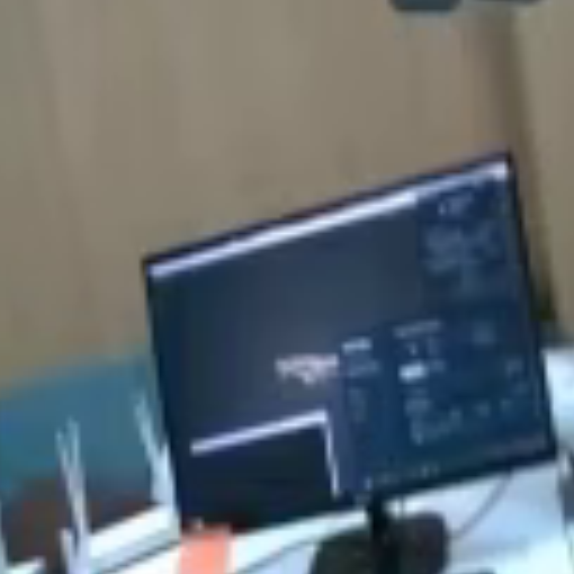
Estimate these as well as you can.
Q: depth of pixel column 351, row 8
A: approximately 2.803 m
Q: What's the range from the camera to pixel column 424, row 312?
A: approximately 1.065 m
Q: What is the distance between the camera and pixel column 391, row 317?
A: approximately 1.077 m
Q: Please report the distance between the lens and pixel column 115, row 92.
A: approximately 2.958 m
